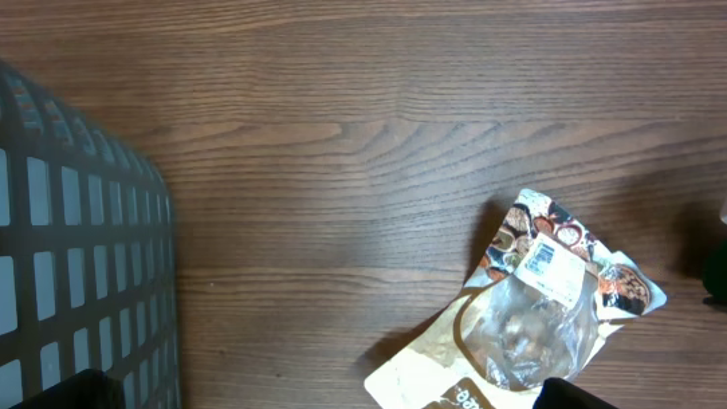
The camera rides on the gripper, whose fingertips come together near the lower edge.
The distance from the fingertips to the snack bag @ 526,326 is 297 mm.
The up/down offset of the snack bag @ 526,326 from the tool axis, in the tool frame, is 138 mm down.
